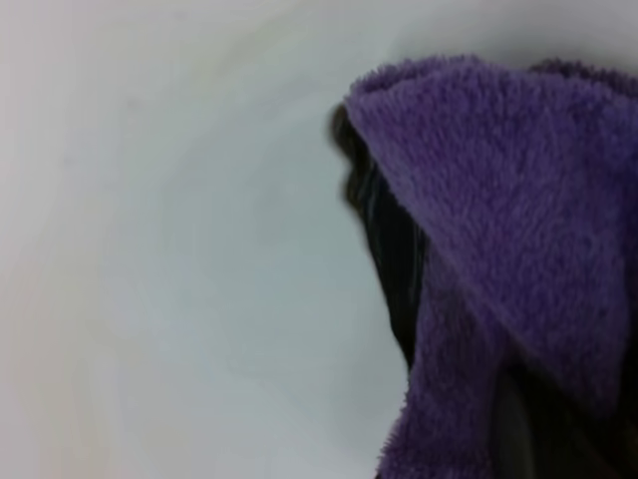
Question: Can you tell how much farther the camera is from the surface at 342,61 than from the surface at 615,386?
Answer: 0.031m farther.

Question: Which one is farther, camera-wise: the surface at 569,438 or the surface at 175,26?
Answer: That's the surface at 175,26.

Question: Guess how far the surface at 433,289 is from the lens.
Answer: The camera is 0.134m from the surface at 433,289.

